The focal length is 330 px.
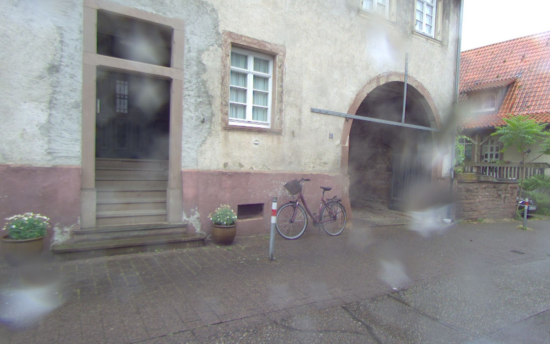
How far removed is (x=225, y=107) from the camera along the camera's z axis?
627 centimetres

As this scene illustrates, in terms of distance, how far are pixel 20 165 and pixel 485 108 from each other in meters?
21.6

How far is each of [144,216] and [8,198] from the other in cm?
182

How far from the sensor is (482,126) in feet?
59.8

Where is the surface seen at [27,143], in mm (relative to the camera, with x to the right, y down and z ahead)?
(-3425, -380, 4728)

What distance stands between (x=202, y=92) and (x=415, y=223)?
21.3ft

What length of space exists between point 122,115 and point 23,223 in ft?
10.4

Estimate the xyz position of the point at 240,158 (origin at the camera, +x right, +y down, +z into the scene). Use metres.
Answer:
(-0.66, -0.25, 6.40)

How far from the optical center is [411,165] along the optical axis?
34.5ft

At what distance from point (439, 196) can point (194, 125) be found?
7.67 metres

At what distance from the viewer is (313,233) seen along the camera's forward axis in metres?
7.03

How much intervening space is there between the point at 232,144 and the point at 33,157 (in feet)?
9.90

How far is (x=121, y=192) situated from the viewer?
6068mm

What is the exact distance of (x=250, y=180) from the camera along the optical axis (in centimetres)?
647

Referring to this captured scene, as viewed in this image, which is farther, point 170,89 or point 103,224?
point 170,89

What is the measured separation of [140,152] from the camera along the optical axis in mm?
7279

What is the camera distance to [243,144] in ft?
21.1

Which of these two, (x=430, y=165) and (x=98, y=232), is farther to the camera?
(x=430, y=165)

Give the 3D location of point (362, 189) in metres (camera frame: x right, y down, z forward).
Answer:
(3.32, 0.61, 12.43)

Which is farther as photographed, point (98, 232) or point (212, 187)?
point (212, 187)

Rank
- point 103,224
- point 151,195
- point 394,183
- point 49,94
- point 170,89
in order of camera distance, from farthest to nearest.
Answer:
point 394,183 → point 151,195 → point 170,89 → point 103,224 → point 49,94

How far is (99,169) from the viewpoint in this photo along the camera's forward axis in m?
6.39

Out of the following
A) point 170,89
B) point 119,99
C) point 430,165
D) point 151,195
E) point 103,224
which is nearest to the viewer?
point 103,224
